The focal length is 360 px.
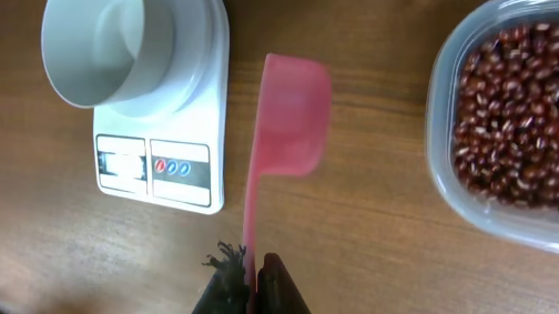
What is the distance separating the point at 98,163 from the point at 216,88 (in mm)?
166

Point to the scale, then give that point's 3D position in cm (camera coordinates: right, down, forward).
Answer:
[155, 166], at (-11.6, 0.9, 33.1)

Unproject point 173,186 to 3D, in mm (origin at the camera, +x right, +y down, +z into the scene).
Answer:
(-97, 27, 325)

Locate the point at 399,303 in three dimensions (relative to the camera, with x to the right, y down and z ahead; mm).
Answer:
(85, 104, 266)

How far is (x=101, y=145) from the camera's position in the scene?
356 millimetres

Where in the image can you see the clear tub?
[527,231]

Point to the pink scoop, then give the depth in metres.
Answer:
(294, 123), 0.118 metres

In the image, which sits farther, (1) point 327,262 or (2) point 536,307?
(1) point 327,262

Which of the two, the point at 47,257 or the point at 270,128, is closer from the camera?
the point at 270,128

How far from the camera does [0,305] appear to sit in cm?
48.4

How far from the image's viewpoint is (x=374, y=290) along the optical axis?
273mm

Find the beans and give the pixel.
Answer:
(538, 107)

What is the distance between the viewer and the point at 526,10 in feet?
0.550

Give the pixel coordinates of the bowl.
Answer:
(107,29)

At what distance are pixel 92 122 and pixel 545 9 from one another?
15.71 inches

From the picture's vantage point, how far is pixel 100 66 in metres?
0.315

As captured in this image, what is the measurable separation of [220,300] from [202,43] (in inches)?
9.83

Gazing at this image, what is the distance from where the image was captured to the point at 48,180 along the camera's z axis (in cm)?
42.7

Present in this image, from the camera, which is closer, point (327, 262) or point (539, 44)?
point (539, 44)

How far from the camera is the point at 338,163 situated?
0.913ft

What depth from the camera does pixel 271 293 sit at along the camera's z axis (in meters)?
0.071

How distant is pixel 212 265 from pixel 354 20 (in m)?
0.242
